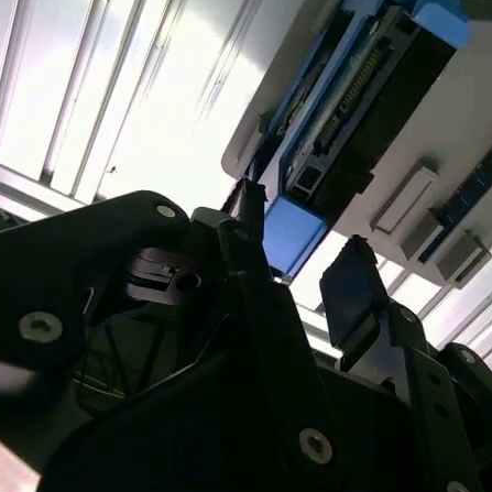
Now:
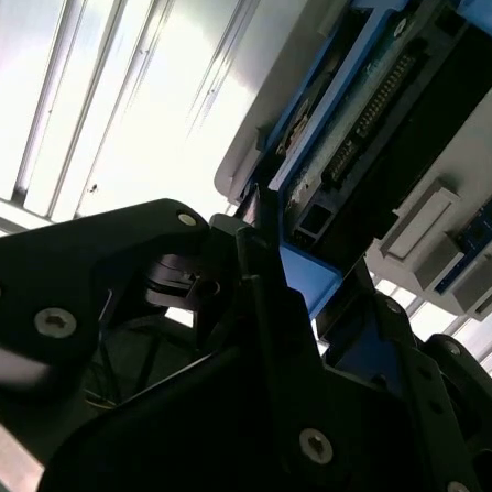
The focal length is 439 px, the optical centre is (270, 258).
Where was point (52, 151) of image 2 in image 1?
[76, 135]
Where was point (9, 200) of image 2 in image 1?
[38, 181]
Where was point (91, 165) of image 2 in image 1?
[111, 148]
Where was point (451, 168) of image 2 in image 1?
[431, 150]
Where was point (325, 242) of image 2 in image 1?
[316, 196]
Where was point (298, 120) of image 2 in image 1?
[296, 106]
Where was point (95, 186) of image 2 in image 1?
[114, 168]
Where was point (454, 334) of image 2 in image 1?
[438, 304]
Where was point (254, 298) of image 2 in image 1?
moved
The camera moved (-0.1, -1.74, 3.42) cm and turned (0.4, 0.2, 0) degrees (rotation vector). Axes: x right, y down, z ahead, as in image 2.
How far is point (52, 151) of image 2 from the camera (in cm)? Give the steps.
Same point in image 1: (76, 135)
Lens distortion: small
With the camera's turn undone = (76, 135) rotated by (-0.4, -0.2, 0) degrees = (75, 138)
Parallax in x = 75 - 52 = 23 px
Pixels from centre = 75 - 270 = -195 px
Depth = (focal length × move right - pixels from centre × move ahead) / parallax = (439 × (-0.1) - (-195) × 3.42) / 23 = (-43.9 - (-666.9)) / 23 = 623 / 23 = 27.1 cm
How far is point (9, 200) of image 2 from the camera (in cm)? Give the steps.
Same point in image 1: (38, 181)
Lens distortion: small
With the camera's turn undone = (38, 181) rotated by (-0.4, -0.2, 0) degrees = (36, 184)
Parallax in x = 36 - 9 = 27 px
Pixels from centre = 36 - 270 = -234 px
Depth = (focal length × move right - pixels from centre × move ahead) / parallax = (439 × (-0.1) - (-234) × 3.42) / 27 = (-43.9 - (-800.28)) / 27 = 756.38 / 27 = 28.0 cm
